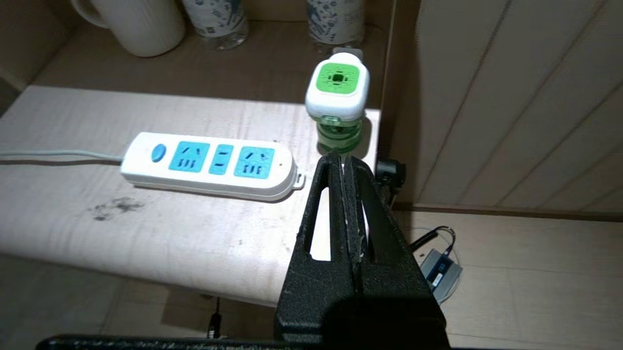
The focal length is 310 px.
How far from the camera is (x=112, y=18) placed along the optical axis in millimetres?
393

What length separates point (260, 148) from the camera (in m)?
0.308

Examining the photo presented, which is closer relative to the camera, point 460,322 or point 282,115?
point 282,115

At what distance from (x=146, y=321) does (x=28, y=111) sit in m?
0.740

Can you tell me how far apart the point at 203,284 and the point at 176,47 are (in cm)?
34.4

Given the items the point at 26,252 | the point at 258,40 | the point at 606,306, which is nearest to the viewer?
the point at 26,252

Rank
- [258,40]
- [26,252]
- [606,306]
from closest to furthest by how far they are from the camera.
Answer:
1. [26,252]
2. [258,40]
3. [606,306]

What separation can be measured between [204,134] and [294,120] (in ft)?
0.358

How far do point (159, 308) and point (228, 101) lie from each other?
32.49 inches

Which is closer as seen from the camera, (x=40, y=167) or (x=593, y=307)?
(x=40, y=167)

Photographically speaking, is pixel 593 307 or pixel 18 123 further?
pixel 593 307

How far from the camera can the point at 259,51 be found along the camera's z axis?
16.87 inches

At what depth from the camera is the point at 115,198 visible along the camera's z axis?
1.130 feet

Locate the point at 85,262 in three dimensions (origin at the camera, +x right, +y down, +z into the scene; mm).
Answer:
(-227, 87, 312)

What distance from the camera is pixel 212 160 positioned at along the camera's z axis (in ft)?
1.013

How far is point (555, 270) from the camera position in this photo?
90.0 cm

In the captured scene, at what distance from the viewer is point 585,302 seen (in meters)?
0.850

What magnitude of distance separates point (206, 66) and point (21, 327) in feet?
3.787

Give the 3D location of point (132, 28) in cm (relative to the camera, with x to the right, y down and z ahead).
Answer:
(-22.8, -18.5, 39.6)

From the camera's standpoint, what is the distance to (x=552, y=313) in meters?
0.852

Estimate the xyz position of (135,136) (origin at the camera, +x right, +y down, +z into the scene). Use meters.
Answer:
(-0.219, -0.047, 0.387)

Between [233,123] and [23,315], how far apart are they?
1178 millimetres

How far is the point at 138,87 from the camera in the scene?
0.426m
